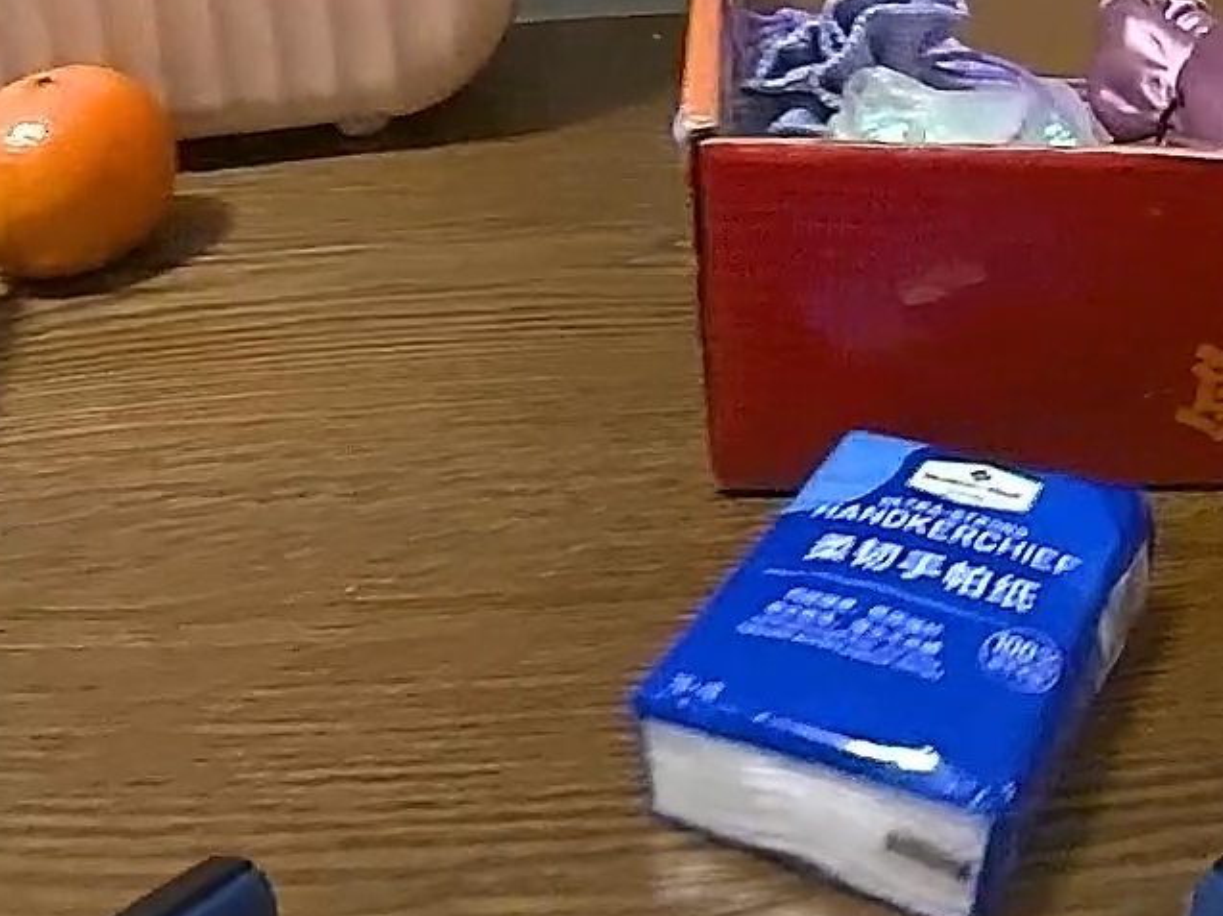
(1) Does a 27 mm opening suffice to grasp the tissue box at (866, 709) across its width? Format: JSON
Solution: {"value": false}
(2) Need the farther of the tissue box at (866, 709) and the orange cardboard box at (1154, 319) from the camera. Format: JSON
Solution: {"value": "orange cardboard box"}
(3) Tell me how far it is between the orange cardboard box at (1154, 319) and the tissue box at (866, 709). (Unit: millimetres) Format: JSON
Solution: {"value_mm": 100}
